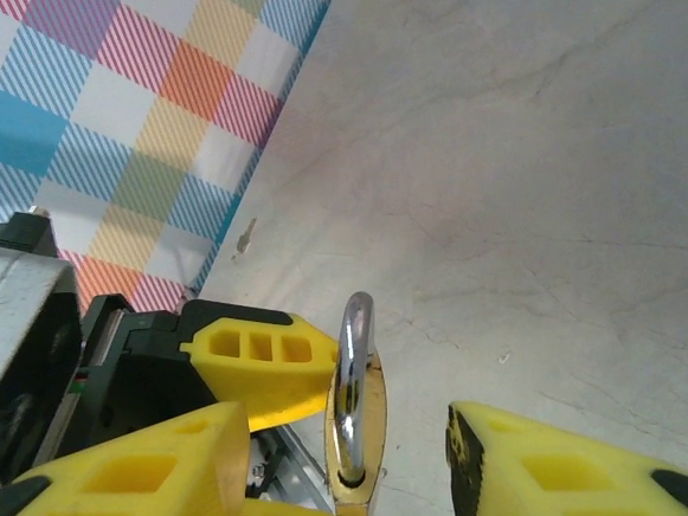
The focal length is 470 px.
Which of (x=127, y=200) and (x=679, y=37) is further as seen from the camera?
(x=127, y=200)

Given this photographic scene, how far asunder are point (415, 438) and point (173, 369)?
0.774 feet

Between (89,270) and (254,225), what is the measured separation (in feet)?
0.87

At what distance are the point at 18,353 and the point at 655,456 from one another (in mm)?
272

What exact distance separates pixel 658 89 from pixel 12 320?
34.7 cm

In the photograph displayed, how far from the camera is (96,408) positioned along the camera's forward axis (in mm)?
138

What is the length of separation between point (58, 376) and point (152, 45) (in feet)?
2.13

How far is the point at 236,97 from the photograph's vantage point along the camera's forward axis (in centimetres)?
72.9

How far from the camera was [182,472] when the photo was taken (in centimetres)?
6.5

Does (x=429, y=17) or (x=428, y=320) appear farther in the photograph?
(x=429, y=17)

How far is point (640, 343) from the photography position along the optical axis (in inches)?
9.91

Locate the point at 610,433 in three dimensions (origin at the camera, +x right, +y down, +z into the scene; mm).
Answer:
(142, 94, 249)

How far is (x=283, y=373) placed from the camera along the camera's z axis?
157 mm

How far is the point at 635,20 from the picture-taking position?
0.31m

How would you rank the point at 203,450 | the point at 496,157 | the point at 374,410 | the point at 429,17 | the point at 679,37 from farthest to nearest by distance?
the point at 429,17 → the point at 496,157 → the point at 679,37 → the point at 374,410 → the point at 203,450

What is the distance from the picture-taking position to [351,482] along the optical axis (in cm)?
12.2

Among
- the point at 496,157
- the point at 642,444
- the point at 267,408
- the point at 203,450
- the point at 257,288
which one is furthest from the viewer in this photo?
the point at 257,288

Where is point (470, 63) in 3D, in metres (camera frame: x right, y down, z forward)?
(0.116, -0.179, 0.423)

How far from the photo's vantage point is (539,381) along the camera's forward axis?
0.29m

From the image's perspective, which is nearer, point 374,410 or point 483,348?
point 374,410

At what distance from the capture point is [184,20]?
659 mm

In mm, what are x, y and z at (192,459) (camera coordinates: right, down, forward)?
(-22, 30, 68)

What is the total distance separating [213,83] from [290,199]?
0.842ft
